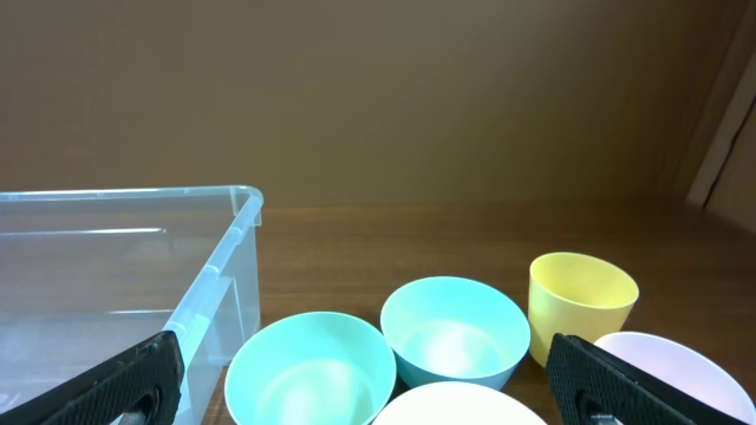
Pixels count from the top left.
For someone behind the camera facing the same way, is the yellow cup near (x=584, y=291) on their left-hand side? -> No
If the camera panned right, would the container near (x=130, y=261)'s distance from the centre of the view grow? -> Yes
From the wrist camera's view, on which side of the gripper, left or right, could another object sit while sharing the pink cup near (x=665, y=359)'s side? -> Right
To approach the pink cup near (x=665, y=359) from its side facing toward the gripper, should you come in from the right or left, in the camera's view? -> Left
